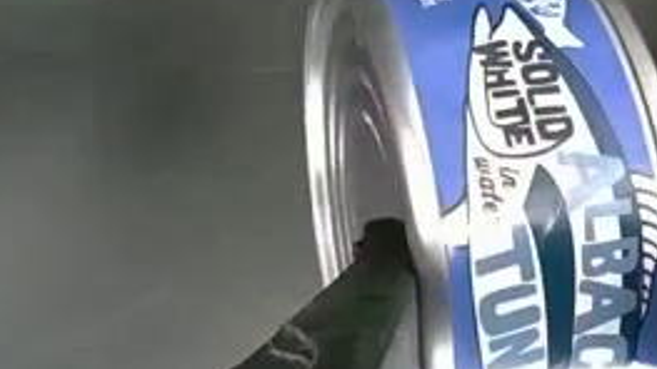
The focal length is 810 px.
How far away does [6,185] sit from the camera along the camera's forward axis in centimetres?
20.8

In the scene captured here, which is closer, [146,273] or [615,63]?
[615,63]

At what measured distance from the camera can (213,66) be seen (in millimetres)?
223

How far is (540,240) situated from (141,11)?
0.493ft

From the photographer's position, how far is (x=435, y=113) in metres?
0.090

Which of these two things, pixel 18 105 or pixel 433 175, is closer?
pixel 433 175

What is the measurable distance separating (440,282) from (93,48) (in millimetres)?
147

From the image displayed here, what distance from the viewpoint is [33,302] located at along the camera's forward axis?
0.217m

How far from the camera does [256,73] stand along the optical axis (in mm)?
228

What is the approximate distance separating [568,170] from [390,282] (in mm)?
24

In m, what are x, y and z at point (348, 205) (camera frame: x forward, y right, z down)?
(0.155, 0.004, 0.004)

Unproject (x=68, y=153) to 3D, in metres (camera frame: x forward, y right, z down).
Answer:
(0.213, -0.061, -0.008)

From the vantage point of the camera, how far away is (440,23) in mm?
95

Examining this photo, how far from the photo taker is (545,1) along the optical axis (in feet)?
0.319

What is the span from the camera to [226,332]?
0.239 meters

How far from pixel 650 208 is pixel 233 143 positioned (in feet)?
0.503

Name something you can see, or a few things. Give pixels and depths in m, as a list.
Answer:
- blue can (530, 273): 0.088 m
